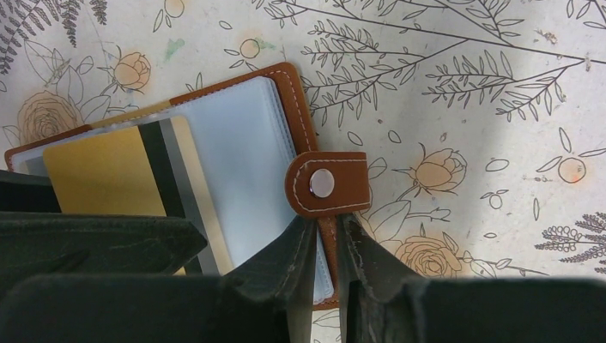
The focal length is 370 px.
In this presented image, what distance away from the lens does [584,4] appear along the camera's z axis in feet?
0.39

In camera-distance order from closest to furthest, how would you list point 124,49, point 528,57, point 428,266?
1. point 528,57
2. point 428,266
3. point 124,49

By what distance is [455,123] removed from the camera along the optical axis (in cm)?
13.6

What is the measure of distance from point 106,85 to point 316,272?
12.8cm

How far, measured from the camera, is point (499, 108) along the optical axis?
0.430 ft

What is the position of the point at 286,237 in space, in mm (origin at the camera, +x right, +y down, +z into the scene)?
(-5, 19, 107)

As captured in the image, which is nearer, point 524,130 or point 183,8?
point 524,130

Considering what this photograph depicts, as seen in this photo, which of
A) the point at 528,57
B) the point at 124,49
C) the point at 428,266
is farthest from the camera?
the point at 124,49

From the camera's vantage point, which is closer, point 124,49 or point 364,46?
point 364,46

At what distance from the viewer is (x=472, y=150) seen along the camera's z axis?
0.14m

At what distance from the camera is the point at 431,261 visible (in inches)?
5.77

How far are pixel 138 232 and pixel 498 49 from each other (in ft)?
0.46

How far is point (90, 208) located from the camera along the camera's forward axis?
161 millimetres

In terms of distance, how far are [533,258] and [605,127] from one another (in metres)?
0.05

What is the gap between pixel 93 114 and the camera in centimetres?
18.1

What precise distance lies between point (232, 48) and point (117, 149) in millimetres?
63

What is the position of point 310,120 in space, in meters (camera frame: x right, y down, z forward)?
(0.003, -0.020, 0.149)

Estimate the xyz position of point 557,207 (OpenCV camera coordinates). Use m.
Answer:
(0.094, 0.013, 0.130)

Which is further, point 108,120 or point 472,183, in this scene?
point 108,120

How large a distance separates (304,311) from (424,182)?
0.234 feet

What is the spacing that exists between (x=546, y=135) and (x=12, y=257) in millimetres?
174

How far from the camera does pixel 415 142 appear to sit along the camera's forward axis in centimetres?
14.2

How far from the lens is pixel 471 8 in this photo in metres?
0.13
